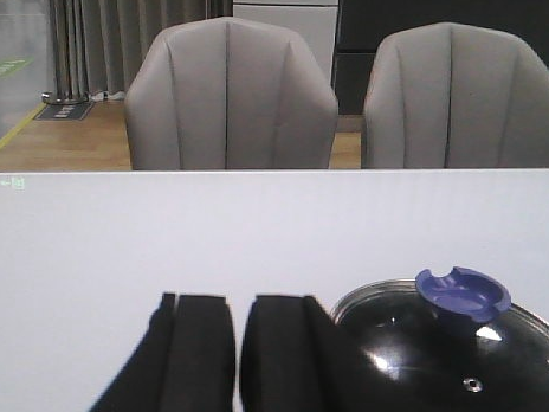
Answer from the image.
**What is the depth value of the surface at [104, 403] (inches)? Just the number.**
3.2

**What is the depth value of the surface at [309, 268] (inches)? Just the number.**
26.8

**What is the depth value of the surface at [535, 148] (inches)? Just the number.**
53.4

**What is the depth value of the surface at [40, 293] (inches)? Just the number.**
24.0

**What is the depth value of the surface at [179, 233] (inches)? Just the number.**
29.1

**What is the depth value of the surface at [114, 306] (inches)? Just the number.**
23.4

